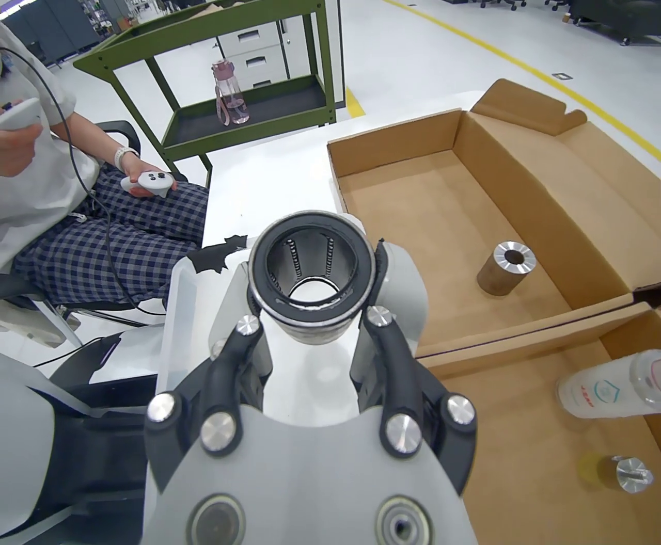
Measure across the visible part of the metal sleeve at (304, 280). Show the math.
Actual size: about 5.4 cm
Endpoints: (270, 316), (357, 226)
Size in pixels = sqrt((357 - 270)^2 + (316 - 226)^2) = 125 px
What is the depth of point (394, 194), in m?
0.38
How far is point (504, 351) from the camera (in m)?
0.18
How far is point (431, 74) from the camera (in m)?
1.89
